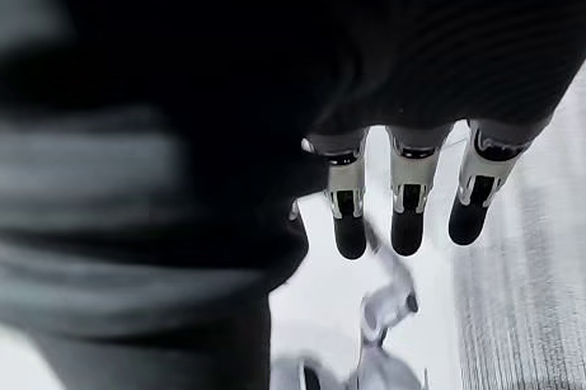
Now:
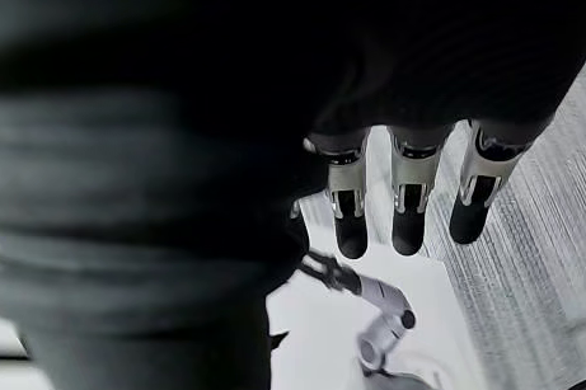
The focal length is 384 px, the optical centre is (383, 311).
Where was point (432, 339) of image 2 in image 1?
[424, 338]
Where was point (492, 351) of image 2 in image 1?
[477, 368]
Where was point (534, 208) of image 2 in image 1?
[557, 234]
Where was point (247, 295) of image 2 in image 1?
on the gripper
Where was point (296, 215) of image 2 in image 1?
on the gripper
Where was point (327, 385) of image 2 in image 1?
[327, 338]
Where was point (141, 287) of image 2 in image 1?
on the gripper
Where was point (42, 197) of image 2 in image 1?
on the gripper
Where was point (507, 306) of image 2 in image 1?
[504, 326]
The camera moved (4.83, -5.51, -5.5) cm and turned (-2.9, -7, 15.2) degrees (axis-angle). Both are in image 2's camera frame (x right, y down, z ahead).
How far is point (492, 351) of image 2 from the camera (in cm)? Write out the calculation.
In image 1: (477, 368)
Lens distortion: small
With the camera's turn undone = (477, 368) rotated by (2.9, 7, -15.2) degrees = (537, 317)
Parallax in x = 537 − 492 = 45 px
Pixels from centre = 537 − 383 = 154 px
Depth = (focal length × move right − pixels from centre × move ahead) ÷ parallax = (384 × 4.83 − 154 × (-5.5)) ÷ 45 = (1854.72 − (-847)) ÷ 45 = 2701.72 ÷ 45 = 60.0 cm
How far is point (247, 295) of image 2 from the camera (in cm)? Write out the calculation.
In image 1: it moves with the camera, so can't triangulate
Depth by eye ≈ 5.8 cm
